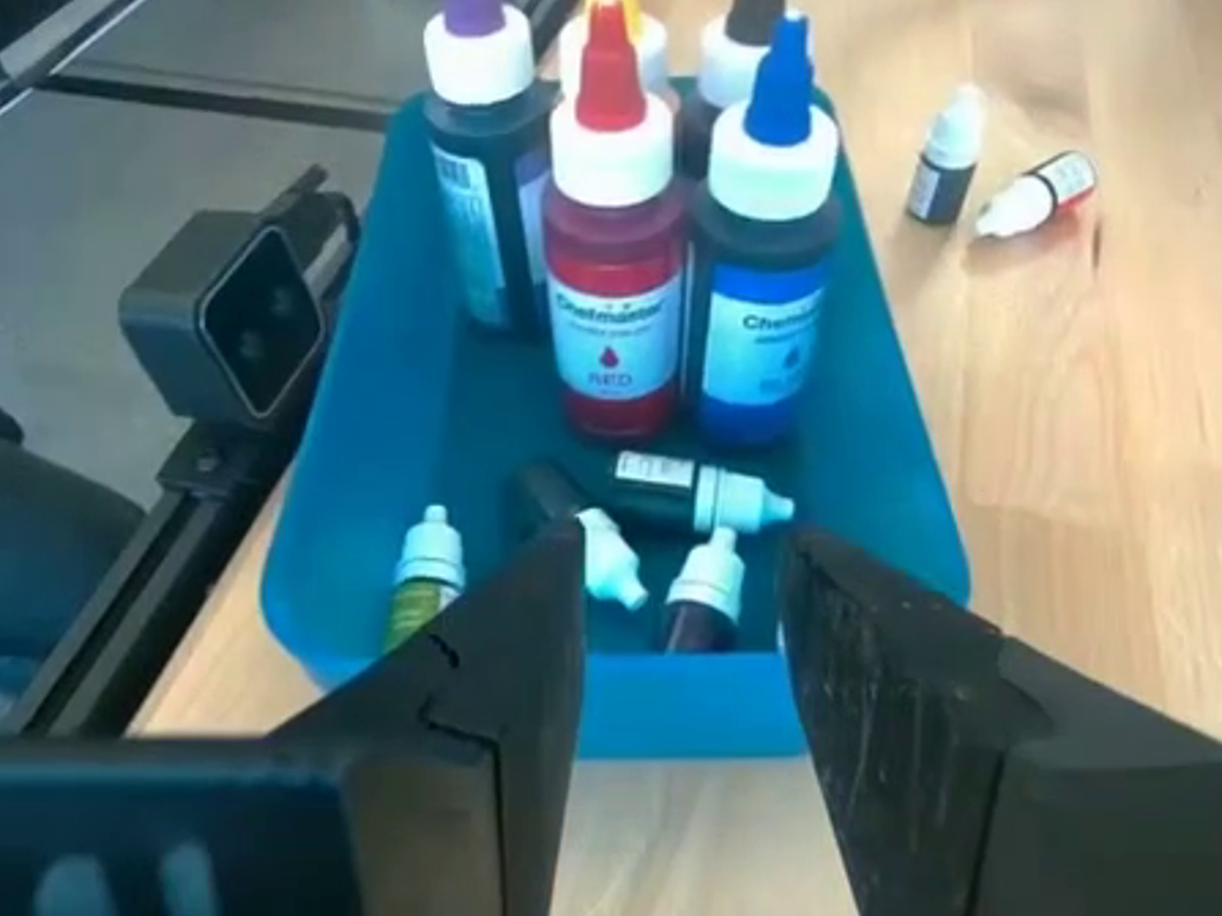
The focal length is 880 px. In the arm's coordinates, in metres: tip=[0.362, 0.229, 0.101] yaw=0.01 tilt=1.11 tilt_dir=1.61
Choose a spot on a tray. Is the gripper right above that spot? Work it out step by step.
Tray: pixel (343, 550)
Going straight down, the gripper lands at: (676, 853)
Gap right in the image ≈ -0.069 m
Gap up in the image ≈ 0.046 m
Image right, in the arm's axes = (cos(yaw), sin(yaw)) = (cos(0.01), sin(0.01)) = (1.000, 0.010)
Image up, in the arm's axes = (-sin(yaw), cos(yaw)) = (-0.010, 1.000)
Move = gap right × image right + gap up × image up = -0.069 × (1.000, 0.010) + 0.046 × (-0.010, 1.000) = (-0.069, 0.045) m
Target = tip + move = (0.362, 0.229) + (-0.069, 0.045) = (0.293, 0.274) m
Length of the move = √((-0.069)² + 0.045²) = 0.082 m
Lined up (within 0.02 m)? 0.082 ≥ 0.02, so no
